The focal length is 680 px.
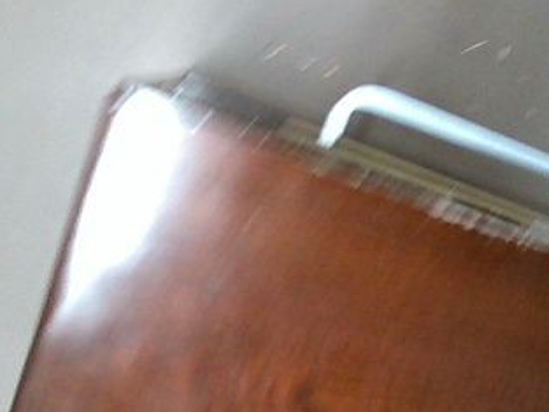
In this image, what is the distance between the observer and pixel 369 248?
0.290 m

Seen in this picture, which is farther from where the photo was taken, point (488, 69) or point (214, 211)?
point (488, 69)

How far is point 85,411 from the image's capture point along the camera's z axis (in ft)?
1.005

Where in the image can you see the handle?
(479,142)

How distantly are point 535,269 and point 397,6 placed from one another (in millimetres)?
244

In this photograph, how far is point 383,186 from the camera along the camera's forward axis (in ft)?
0.938

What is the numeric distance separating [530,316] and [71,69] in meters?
0.344

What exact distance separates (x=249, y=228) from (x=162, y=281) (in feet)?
0.142

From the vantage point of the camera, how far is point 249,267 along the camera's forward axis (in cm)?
29.2

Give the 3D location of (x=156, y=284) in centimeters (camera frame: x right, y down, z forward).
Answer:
(-4.9, 3.3, 29.4)

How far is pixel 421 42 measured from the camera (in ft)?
1.549

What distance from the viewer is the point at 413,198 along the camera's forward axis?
28.7cm

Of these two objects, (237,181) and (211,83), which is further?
(211,83)

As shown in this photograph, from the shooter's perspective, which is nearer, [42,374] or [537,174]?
[42,374]

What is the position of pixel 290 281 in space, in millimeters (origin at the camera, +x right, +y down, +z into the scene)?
(7, 32, 293)

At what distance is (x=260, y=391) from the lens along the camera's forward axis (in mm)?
304

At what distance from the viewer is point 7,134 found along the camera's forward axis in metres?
0.491

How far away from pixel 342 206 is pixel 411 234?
0.106ft
